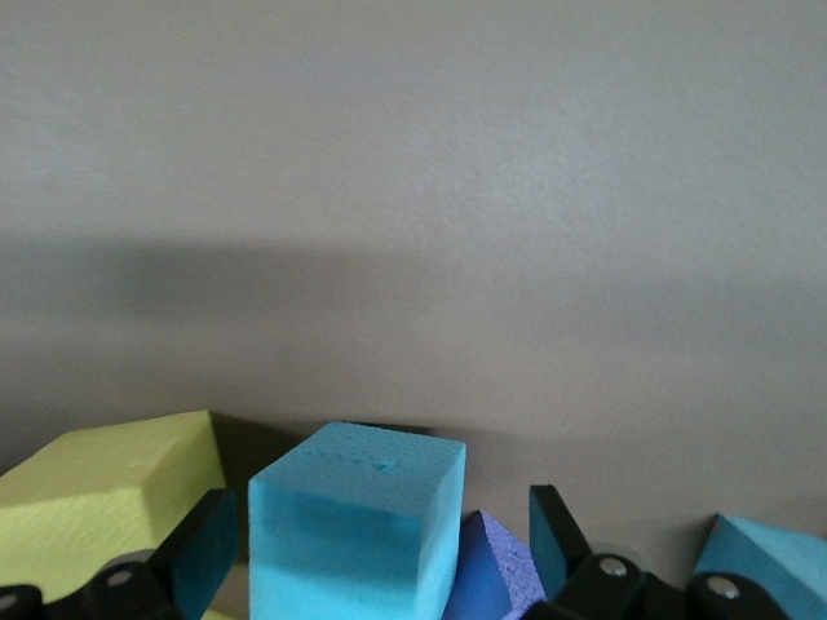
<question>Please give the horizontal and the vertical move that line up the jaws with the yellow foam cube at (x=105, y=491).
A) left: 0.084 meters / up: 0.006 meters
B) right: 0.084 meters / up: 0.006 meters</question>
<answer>A)</answer>
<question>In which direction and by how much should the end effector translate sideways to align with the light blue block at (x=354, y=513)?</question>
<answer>left: 0.007 meters</answer>
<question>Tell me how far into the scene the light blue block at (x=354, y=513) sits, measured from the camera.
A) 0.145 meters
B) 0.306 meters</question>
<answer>A)</answer>
